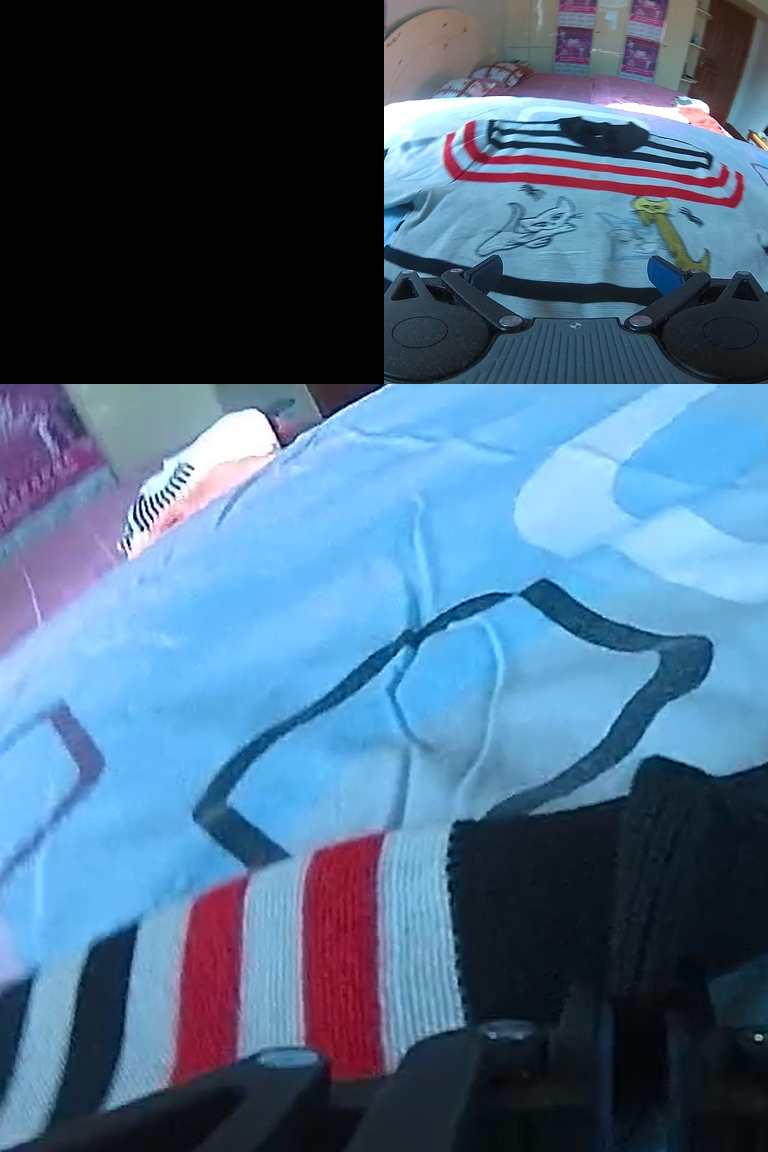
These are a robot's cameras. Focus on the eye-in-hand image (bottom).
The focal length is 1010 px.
**Can you tell me which is farther away, the point at (616, 696) or the point at (669, 416)?**
The point at (669, 416).

**Tell me how far into the scene the point at (95, 664) sits, measured from the camera. (in cm)**
~38cm.

**depth from camera for the point at (241, 404)
(in cm)**
~275cm.

**What distance separates the point at (316, 668) from the camera (cm)?**
~28cm.

**distance from camera to the point at (350, 701) (cm)?**
~25cm.

**Calculate the distance from the point at (95, 664) to the point at (350, 701). (in cm)**
~16cm.

**Estimate the real-world distance between the point at (316, 668) and the point at (669, 416). (in cm)**
~13cm.

**Is the gap between the camera and the point at (385, 745) smaller than 50cm? Write 1 for yes and 0 for no.**
1

